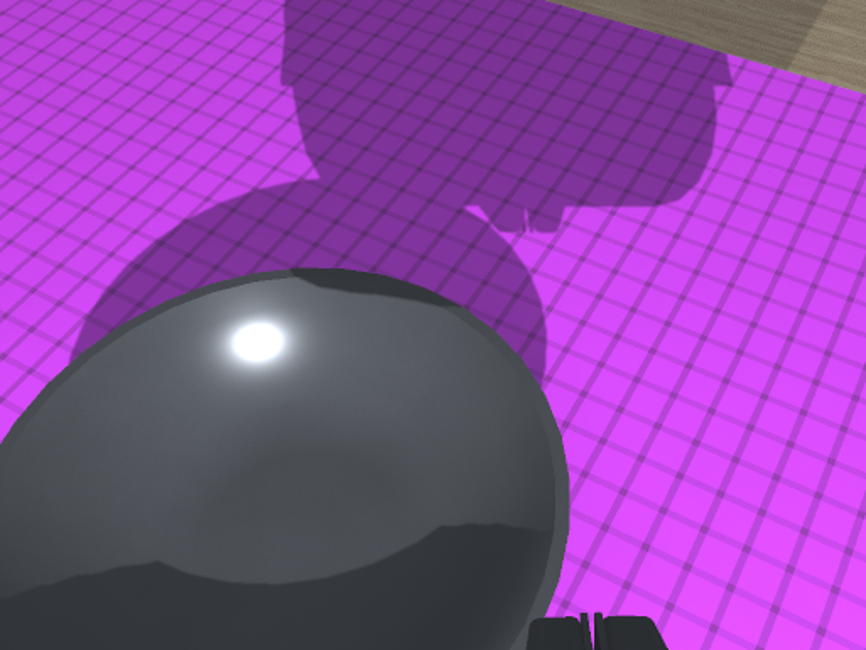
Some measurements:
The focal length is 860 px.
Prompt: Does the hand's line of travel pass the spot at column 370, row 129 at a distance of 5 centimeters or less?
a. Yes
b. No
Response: b

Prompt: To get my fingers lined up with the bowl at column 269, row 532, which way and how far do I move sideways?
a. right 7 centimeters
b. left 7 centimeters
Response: b

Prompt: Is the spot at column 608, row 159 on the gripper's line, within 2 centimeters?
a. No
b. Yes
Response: a

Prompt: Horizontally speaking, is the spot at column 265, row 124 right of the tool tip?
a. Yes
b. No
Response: b

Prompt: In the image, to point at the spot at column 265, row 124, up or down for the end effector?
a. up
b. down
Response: a

